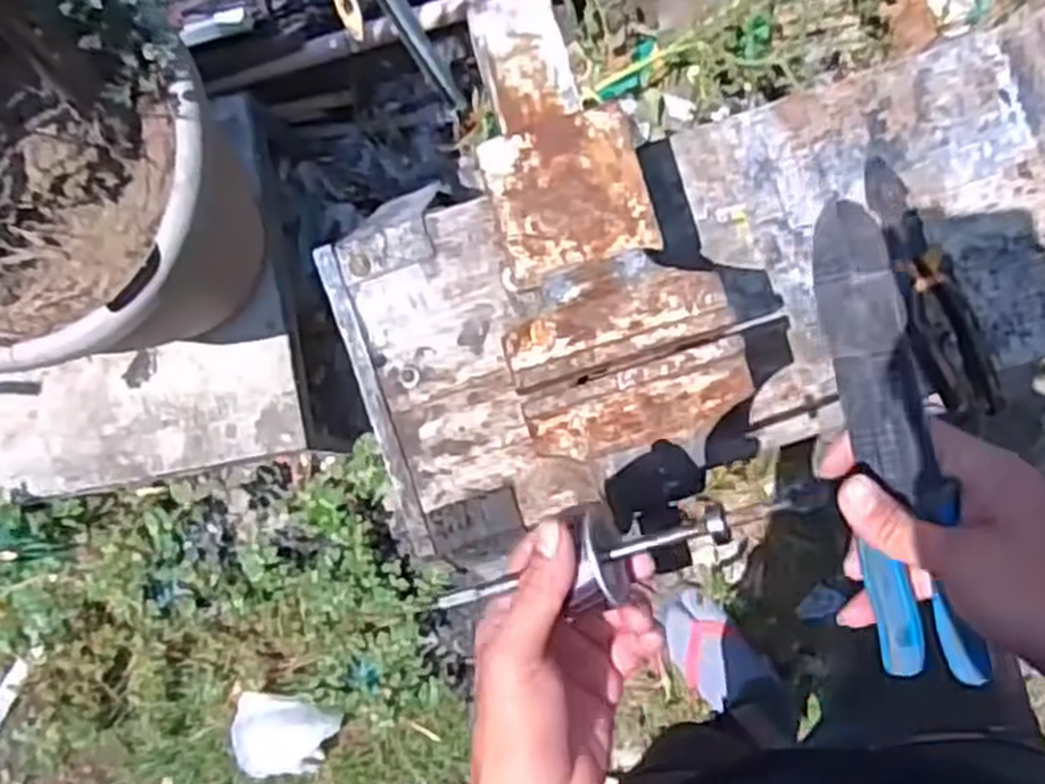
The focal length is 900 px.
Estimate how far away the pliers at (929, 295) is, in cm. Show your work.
Opposite edges: (881, 158), (968, 415)
True size across the line of sight ≈ 23.0 cm
Apparent size = √((968 − 881)² + (415 − 158)²) = 271 px
Depth = focal length × true size ÷ apparent size = 900 × 23.0 ÷ 271 = 76.4 cm
